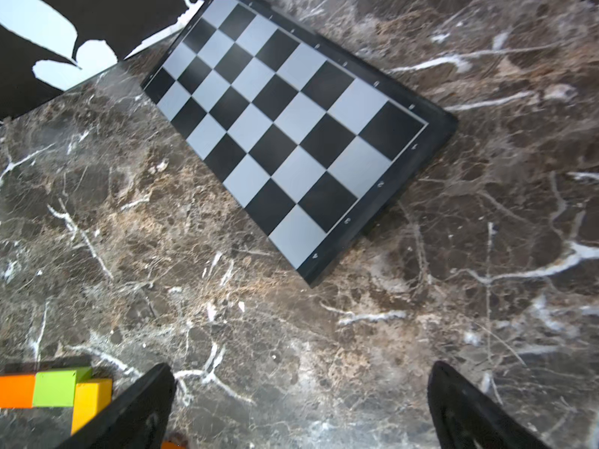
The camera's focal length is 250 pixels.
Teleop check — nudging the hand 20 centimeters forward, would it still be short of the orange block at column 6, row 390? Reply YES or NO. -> NO
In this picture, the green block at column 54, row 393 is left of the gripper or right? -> left
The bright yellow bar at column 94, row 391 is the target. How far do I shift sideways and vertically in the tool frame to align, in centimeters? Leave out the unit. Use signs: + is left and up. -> [18.9, -14.1]
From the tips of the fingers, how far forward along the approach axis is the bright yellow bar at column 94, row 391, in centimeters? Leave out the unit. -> 8.2
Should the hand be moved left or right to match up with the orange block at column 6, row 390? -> left
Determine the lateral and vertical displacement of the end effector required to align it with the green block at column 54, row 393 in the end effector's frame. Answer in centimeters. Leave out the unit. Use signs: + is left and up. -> [24.1, -15.7]
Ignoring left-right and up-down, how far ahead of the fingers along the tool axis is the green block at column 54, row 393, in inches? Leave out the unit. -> 3.5
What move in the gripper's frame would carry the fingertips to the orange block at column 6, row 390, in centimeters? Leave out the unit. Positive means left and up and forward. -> [31.5, -17.7, 10.5]
